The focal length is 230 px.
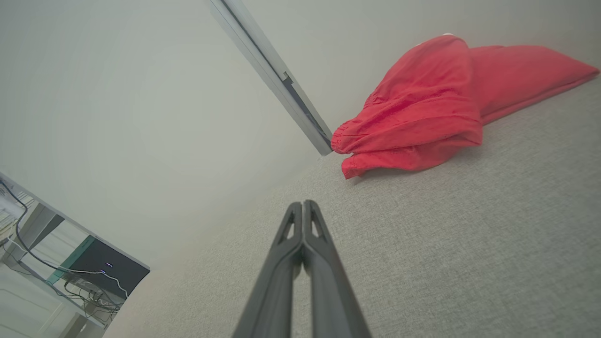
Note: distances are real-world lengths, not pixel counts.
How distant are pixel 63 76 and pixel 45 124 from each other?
0.590ft

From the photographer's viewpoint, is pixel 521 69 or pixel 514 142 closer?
pixel 514 142

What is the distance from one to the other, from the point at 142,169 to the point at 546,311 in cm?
92.1

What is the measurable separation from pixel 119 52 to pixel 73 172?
45.5 centimetres

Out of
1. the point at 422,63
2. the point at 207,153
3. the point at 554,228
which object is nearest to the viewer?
the point at 554,228

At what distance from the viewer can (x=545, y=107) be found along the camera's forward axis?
206mm

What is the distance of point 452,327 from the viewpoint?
5.45 inches

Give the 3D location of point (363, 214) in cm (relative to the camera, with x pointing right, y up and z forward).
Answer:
(6.9, -5.1, 25.0)

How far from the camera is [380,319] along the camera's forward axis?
0.166m

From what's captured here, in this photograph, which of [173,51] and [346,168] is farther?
[173,51]

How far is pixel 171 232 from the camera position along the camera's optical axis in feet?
2.939

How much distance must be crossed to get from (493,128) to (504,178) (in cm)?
7.1

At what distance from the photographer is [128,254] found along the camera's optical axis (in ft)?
3.074

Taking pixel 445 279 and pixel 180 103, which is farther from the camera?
pixel 180 103

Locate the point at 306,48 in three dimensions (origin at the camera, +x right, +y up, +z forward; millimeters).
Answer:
(19, 312, 607)

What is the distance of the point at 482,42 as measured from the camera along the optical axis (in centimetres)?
56.3

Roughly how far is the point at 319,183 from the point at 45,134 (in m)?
0.887

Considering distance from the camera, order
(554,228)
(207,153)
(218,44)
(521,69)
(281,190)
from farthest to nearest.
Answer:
(207,153) → (218,44) → (281,190) → (521,69) → (554,228)

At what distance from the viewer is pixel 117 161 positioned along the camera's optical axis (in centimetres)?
74.0

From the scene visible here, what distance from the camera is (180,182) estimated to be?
78.9 cm

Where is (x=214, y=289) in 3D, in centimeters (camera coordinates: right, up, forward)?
(-12.3, -17.8, 33.1)

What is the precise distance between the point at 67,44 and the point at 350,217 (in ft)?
2.712

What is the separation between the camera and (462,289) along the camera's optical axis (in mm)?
149
